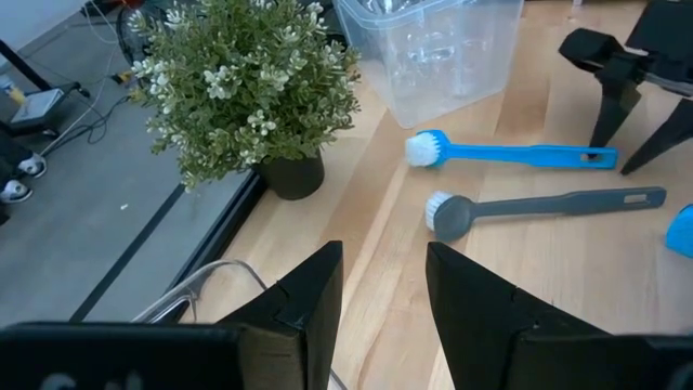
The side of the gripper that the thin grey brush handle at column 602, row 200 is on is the right.
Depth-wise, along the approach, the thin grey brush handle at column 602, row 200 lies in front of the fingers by 7 inches.
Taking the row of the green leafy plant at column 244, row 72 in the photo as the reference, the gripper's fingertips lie below it.
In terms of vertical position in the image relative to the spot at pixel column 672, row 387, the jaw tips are further up.
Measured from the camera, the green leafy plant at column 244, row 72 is 10 inches away.
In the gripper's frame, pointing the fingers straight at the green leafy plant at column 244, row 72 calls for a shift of 4 inches left and 2 inches up.
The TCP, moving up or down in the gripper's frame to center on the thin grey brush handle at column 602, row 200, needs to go 2 inches down.
